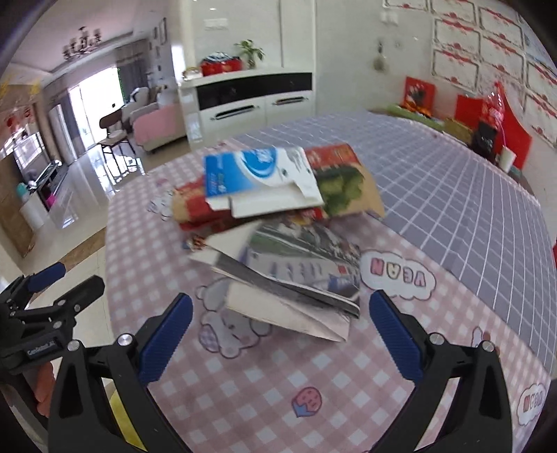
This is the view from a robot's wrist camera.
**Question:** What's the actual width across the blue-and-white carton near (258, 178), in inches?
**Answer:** 4.8 in

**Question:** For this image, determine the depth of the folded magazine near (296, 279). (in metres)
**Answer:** 0.157 m

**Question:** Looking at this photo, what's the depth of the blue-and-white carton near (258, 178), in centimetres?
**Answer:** 22.5 cm

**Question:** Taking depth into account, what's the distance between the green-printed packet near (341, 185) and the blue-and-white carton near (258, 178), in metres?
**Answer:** 0.092 m

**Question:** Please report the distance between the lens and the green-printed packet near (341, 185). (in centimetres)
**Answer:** 22.7 cm

